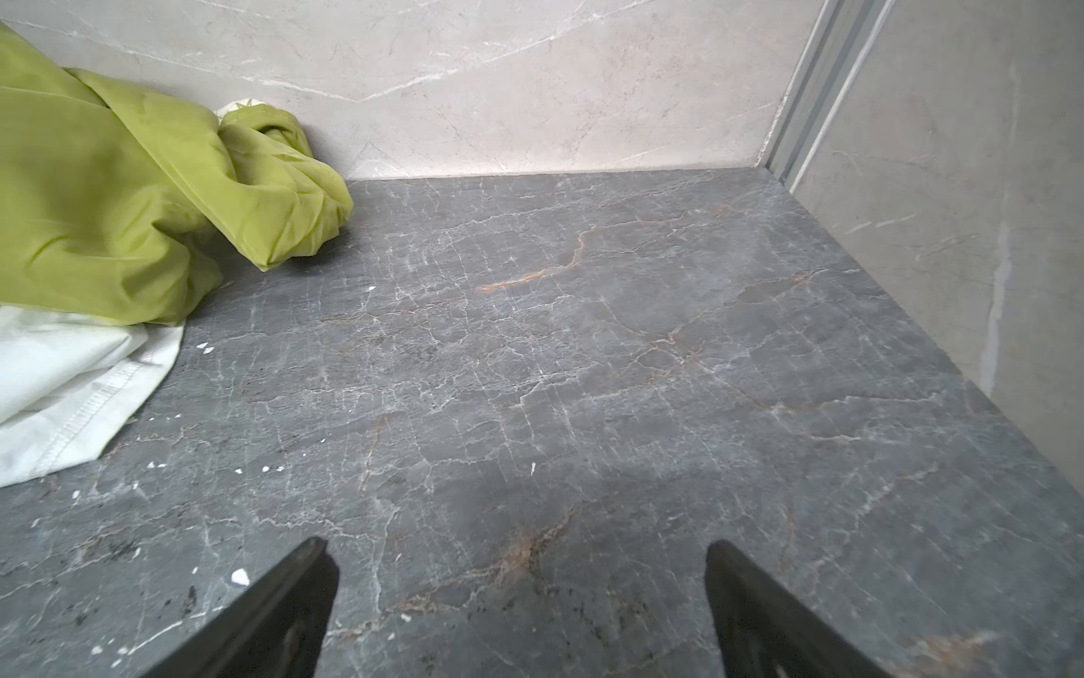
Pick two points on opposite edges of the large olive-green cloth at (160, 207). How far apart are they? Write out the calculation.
Actual span ~ 14.0 cm
Endpoints: (142, 321), (179, 99)
Span in pixels = sqrt((179 - 142)**2 + (321 - 99)**2) = 225 px
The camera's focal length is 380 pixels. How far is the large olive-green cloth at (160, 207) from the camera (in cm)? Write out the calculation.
Distance = focal length * actual span / span in pixels = 380 * 14.0 / 225 = 23.6 cm
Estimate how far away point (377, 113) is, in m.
0.38
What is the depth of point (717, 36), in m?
0.35
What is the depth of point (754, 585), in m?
0.07
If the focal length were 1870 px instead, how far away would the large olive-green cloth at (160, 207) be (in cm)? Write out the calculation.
Distance = focal length * actual span / span in pixels = 1870 * 14.0 / 225 = 116.4 cm
